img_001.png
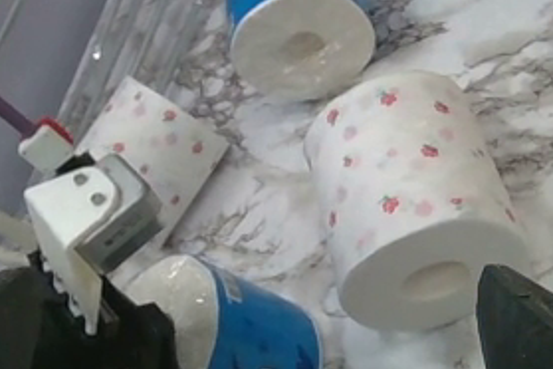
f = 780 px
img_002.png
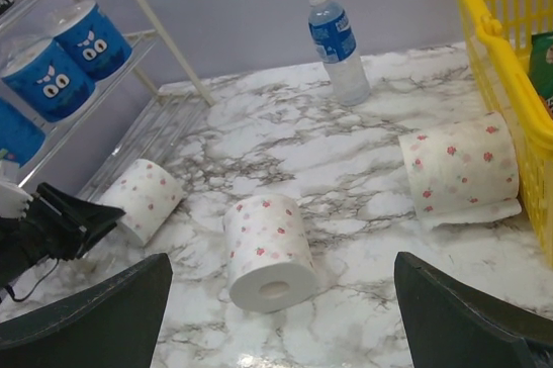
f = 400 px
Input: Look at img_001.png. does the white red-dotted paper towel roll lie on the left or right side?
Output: right
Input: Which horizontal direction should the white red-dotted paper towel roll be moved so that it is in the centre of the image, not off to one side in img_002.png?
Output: right
